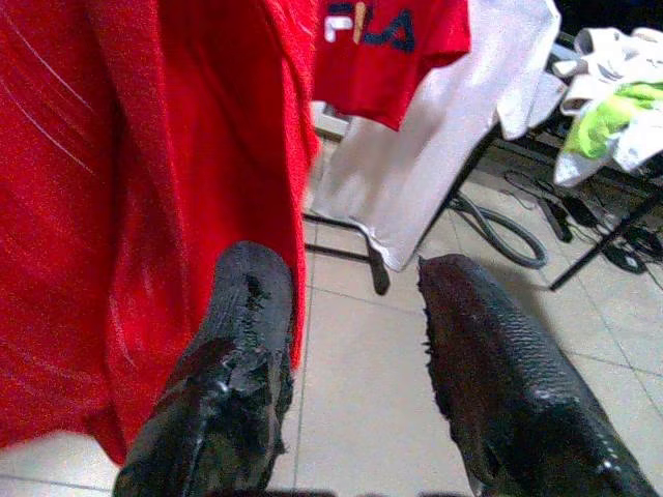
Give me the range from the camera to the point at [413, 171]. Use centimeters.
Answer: 106.5 centimeters.
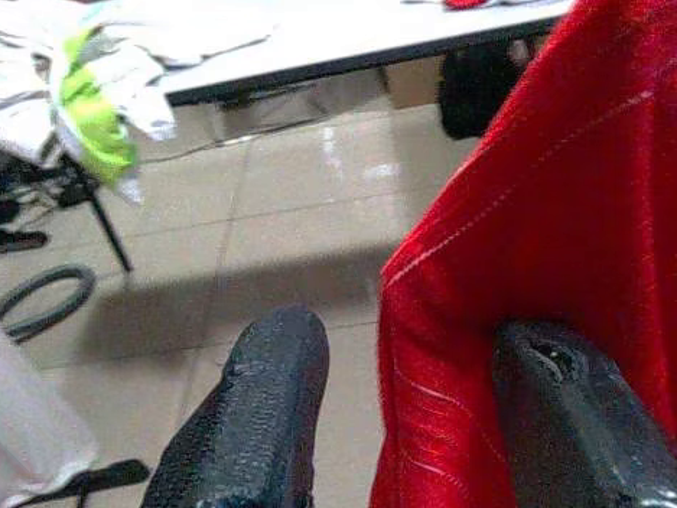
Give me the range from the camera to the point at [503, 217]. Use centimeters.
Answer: 8.5 centimeters.
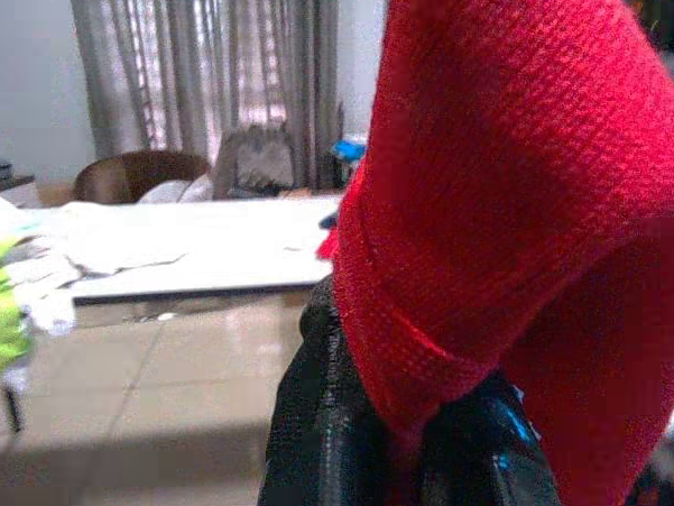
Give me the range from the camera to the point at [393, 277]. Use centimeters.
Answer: 5.6 centimeters.
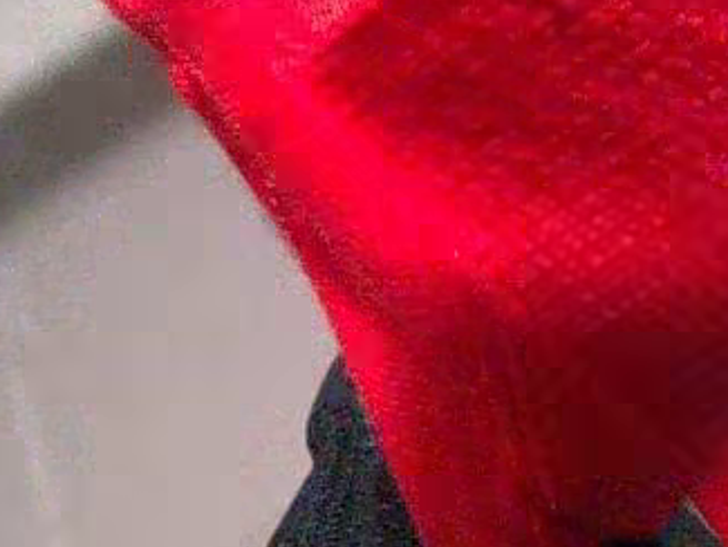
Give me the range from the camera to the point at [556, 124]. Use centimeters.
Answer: 5.1 centimeters.
